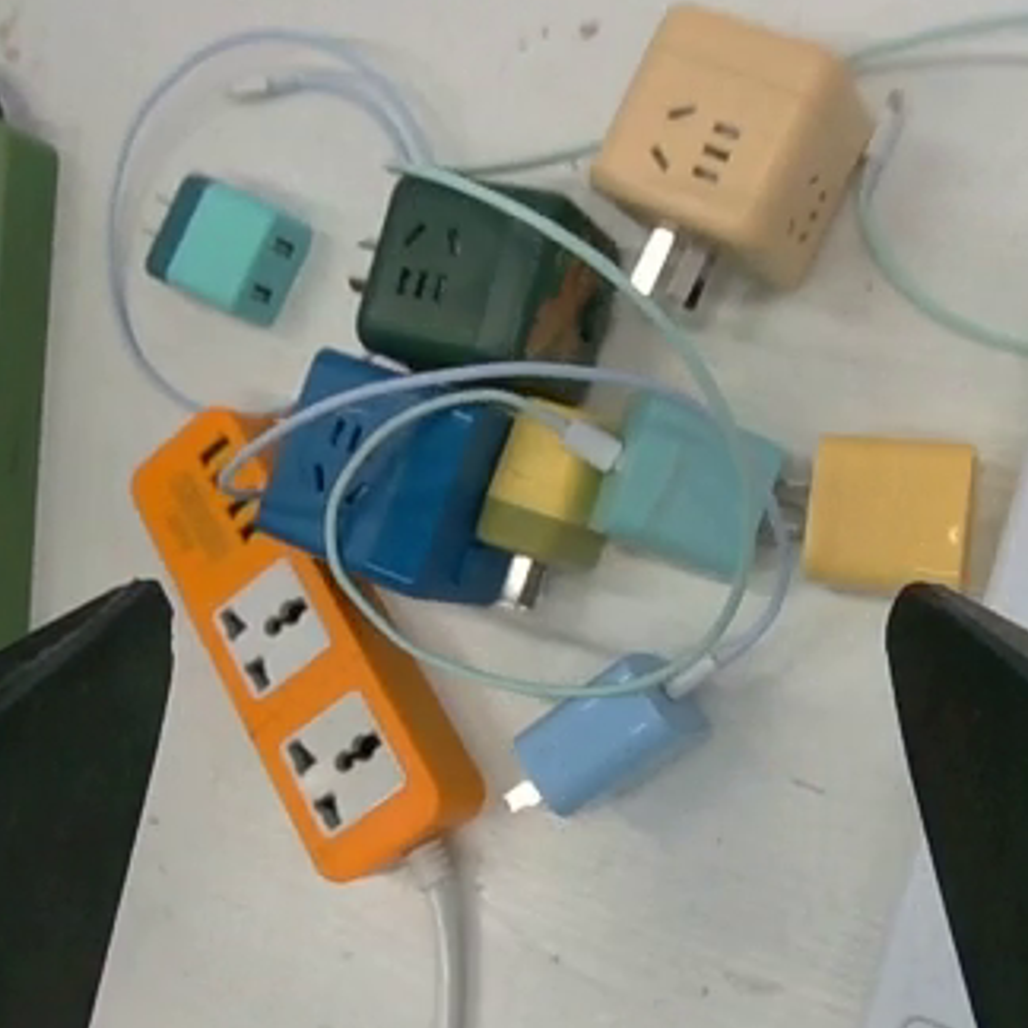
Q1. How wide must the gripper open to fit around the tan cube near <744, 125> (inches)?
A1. I'd say 2.7 in.

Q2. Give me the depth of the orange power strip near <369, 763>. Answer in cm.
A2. Somewhere near 37.4 cm.

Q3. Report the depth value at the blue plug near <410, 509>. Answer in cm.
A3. I'd say 35.1 cm.

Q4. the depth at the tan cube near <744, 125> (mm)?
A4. Approximately 333 mm.

